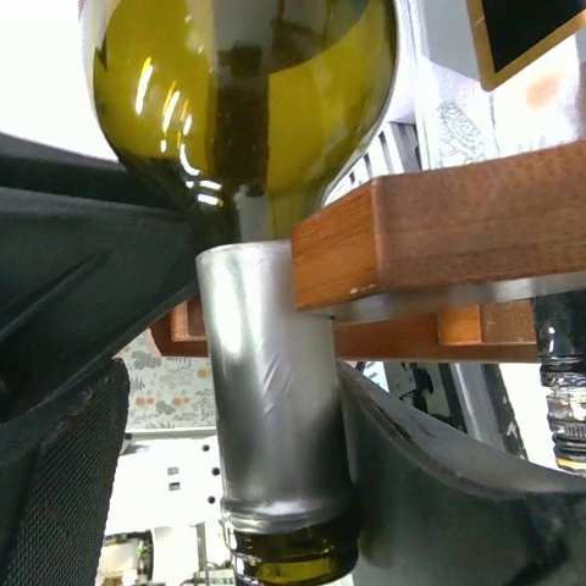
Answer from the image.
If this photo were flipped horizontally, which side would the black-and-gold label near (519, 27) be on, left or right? left
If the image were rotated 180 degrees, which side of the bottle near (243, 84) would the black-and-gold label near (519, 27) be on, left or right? left
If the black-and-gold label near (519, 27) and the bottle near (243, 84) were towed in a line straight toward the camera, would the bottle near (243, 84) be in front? yes
